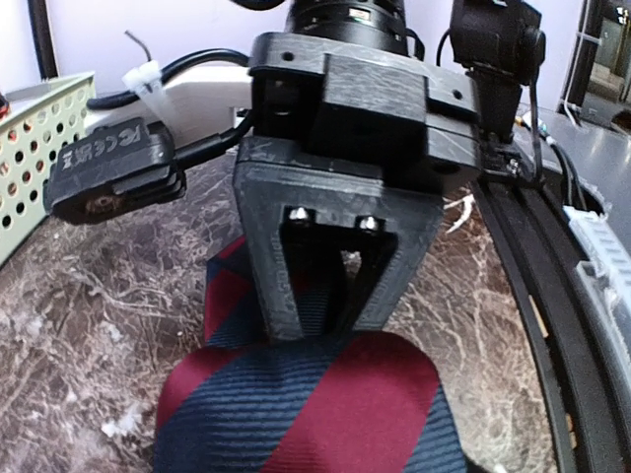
- fingertip distance (the striped fabric at pixel (351, 403)) (inches): 1.6
